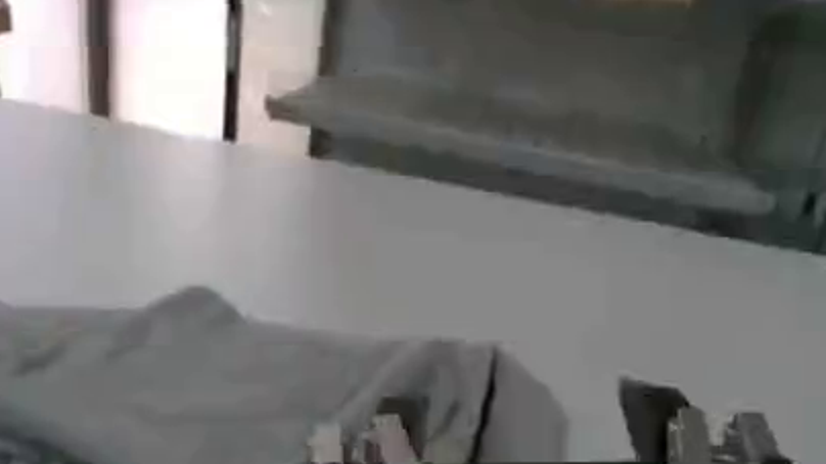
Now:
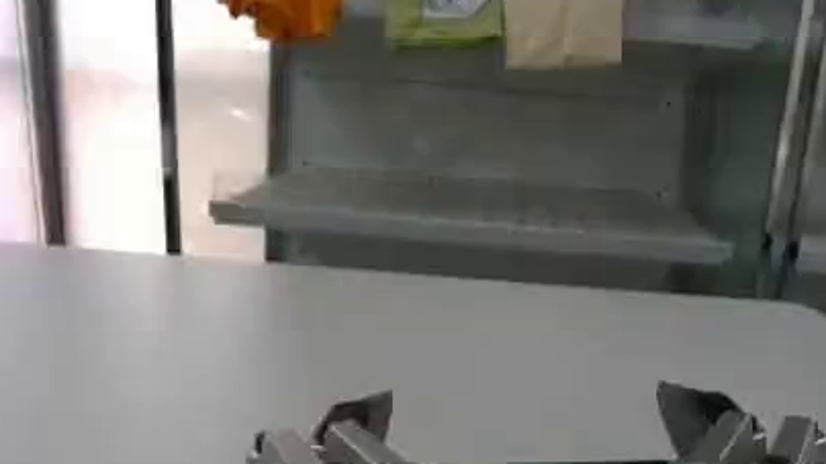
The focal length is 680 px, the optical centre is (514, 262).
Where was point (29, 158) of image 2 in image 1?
[78, 32]
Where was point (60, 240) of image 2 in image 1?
[104, 118]
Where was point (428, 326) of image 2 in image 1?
[501, 241]
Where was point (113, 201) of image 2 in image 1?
[158, 84]
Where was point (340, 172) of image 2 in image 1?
[390, 81]
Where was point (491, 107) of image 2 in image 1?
[547, 31]
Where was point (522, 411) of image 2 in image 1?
[597, 329]
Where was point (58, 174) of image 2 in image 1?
[106, 51]
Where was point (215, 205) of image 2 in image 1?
[269, 101]
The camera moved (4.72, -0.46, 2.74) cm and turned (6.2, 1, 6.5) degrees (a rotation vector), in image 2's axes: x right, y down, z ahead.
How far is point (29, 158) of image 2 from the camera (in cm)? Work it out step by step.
In image 1: (78, 32)
Lens distortion: small
With the camera's turn undone = (78, 32) rotated by (-6.2, -1, -6.5) degrees = (54, 159)
Parallax in x = 54 - 29 = 25 px
Pixels from centre = 54 - 514 = -460 px
Depth = (focal length * move right - pixels from centre * move ahead) / parallax = (680 * 4.72 - (-460) * 2.74) / 25 = (3209.6 - (-1260.4)) / 25 = 4470 / 25 = 178.8 cm
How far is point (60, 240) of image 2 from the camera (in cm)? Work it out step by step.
In image 1: (104, 118)
Lens distortion: small
With the camera's turn undone = (104, 118) rotated by (-6.2, -1, -6.5) degrees = (84, 240)
Parallax in x = 84 - 60 = 24 px
Pixels from centre = 84 - 514 = -430 px
Depth = (focal length * move right - pixels from centre * move ahead) / parallax = (680 * 4.72 - (-430) * 2.74) / 24 = (3209.6 - (-1178.2)) / 24 = 4387.8 / 24 = 182.8 cm
